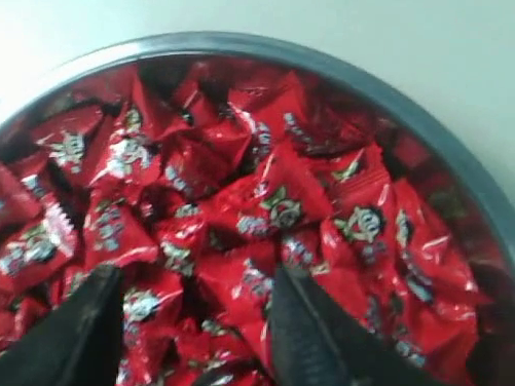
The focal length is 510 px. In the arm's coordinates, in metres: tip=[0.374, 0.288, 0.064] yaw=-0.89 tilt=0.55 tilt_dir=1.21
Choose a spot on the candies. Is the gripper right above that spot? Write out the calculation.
Candies: pixel (269, 203)
Spot straight below the gripper: (237, 280)
Offset right in the picture: about 0.010 m
Offset up in the picture: about 0.024 m
Picture right, in the arm's axes = (cos(yaw), sin(yaw)) = (cos(-0.89), sin(-0.89)) = (0.629, -0.777)
Picture up, in the arm's axes = (-sin(yaw), cos(yaw)) = (0.777, 0.629)
Move = offset right * picture right + offset up * picture up = 0.010 * (0.629, -0.777) + 0.024 * (0.777, 0.629) = (0.025, 0.007) m
Target = tip + move = (0.374, 0.288) + (0.025, 0.007) = (0.399, 0.295) m
Distance to move = sqrt(0.025^2 + 0.007^2) = 0.026 m
Lined up (within 0.02 m)? 0.026 >= 0.02, so no
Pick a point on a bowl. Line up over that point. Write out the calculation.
Bowl: pixel (213, 42)
Spot straight below the gripper: (237, 280)
Offset right in the picture: about -0.010 m
Offset up in the picture: about 0.080 m
Picture right, in the arm's axes = (cos(yaw), sin(yaw)) = (cos(-0.89), sin(-0.89)) = (0.629, -0.777)
Picture up, in the arm's axes = (-sin(yaw), cos(yaw)) = (0.777, 0.629)
Move = offset right * picture right + offset up * picture up = -0.010 * (0.629, -0.777) + 0.080 * (0.777, 0.629) = (0.056, 0.058) m
Target = tip + move = (0.374, 0.288) + (0.056, 0.058) = (0.430, 0.346) m
Distance to move = sqrt(0.056^2 + 0.058^2) = 0.081 m
Lined up to begin with (within 0.02 m)? 0.081 >= 0.02, so no
